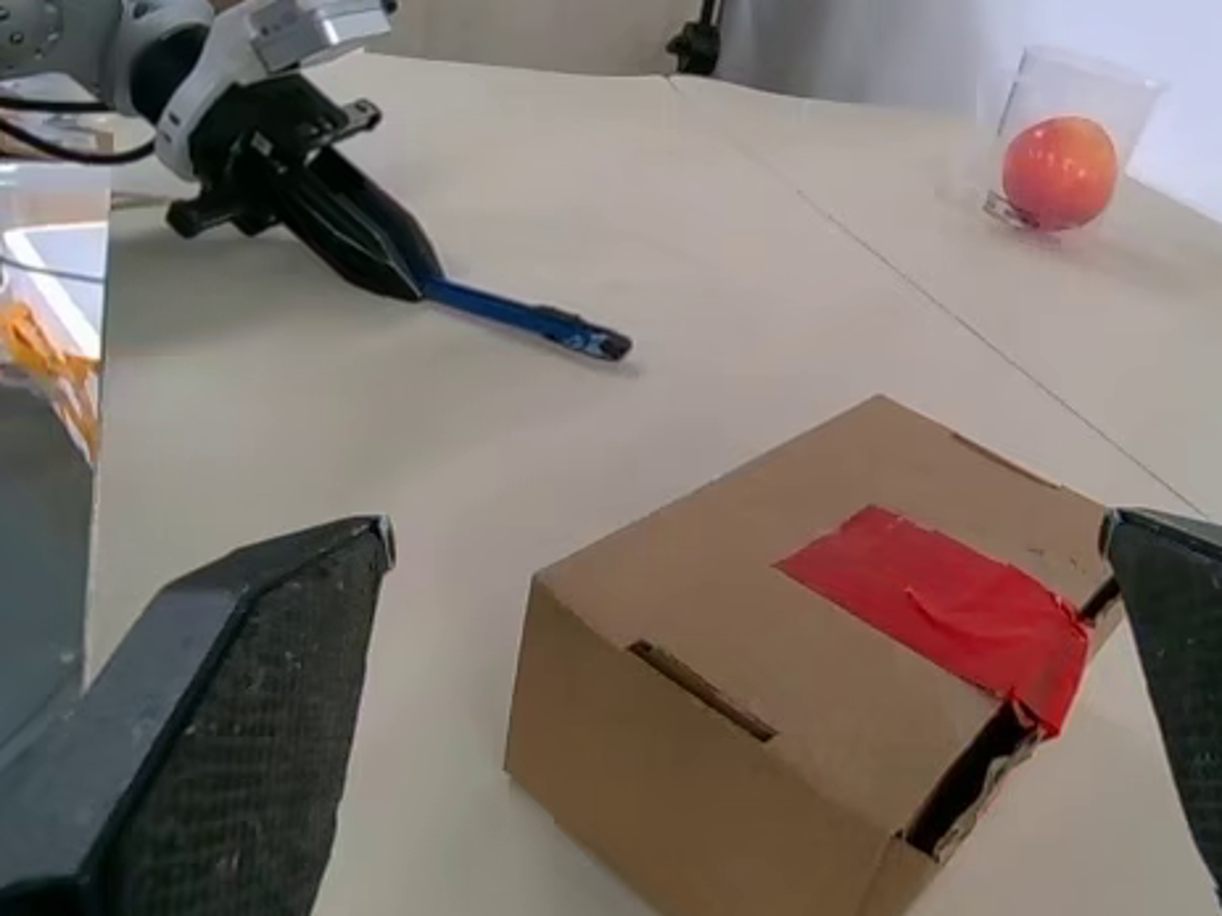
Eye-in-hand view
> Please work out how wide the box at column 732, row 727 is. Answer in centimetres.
~9.0 centimetres
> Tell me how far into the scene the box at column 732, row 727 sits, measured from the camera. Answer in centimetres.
~18.5 centimetres
